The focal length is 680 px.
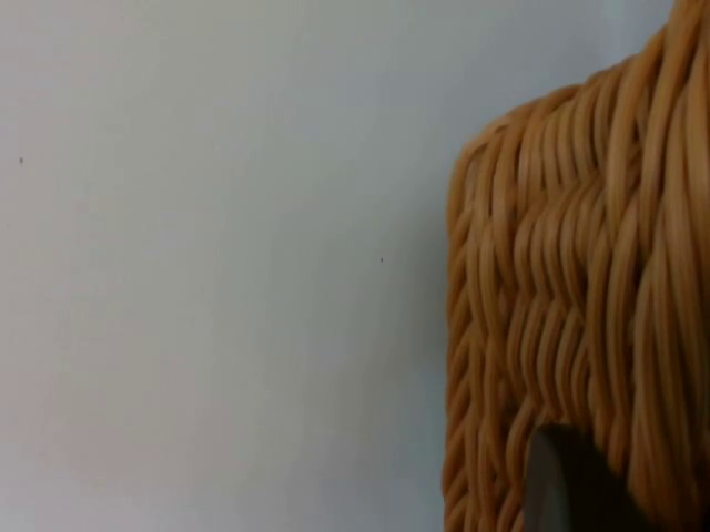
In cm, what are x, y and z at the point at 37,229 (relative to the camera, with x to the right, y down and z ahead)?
(-8.5, -1.3, 18.1)

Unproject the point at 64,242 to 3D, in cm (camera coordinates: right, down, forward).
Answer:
(-8.0, -1.0, 18.6)

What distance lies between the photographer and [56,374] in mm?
188

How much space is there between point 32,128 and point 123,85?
27 mm

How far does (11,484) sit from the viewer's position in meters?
0.183

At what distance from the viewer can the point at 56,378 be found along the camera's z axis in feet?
0.617

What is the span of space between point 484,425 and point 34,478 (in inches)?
4.95

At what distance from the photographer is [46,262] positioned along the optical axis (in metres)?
0.183

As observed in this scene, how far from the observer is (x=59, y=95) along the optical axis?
18.2 cm

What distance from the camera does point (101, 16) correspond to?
0.612ft

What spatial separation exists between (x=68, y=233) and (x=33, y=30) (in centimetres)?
5.3

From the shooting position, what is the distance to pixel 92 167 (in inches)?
7.42

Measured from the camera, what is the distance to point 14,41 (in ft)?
0.568

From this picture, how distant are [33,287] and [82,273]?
0.49 inches

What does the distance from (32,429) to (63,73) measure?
96 millimetres

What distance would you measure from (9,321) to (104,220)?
3.6cm

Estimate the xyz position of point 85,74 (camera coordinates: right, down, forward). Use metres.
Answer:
(-0.074, -0.055, 0.185)

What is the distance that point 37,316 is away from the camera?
183 millimetres
